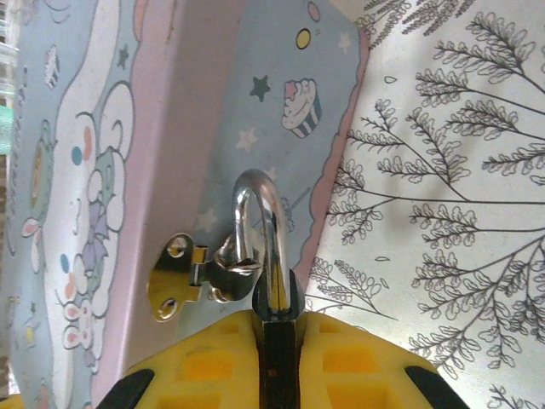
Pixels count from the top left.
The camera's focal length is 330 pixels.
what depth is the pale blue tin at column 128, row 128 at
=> 75 mm
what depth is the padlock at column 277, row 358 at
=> 81 mm
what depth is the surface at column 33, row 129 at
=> 124 mm
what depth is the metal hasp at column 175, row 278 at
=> 80 mm
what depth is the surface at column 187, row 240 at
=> 80 mm
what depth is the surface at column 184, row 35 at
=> 66 mm
